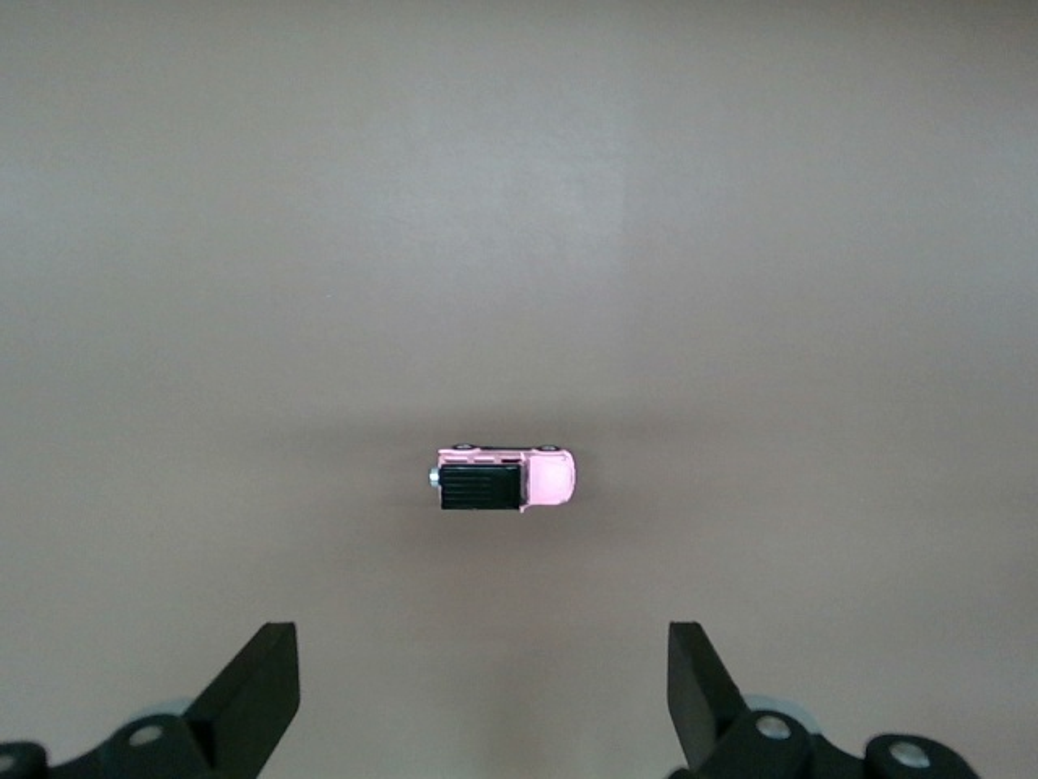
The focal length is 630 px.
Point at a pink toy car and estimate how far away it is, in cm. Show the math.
Pixel: (477, 477)
Endpoints: (430, 476), (574, 479)
Size in pixels = sqrt((574 - 430)**2 + (479 - 476)**2) = 144 px
Physical size ~ 13.1 cm
Distance from the camera = focal length * physical size / size in pixels = 630 * 13.1 / 144 = 57.3 cm
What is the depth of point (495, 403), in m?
0.593
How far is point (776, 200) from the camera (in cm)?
56.4
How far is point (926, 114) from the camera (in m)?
0.553
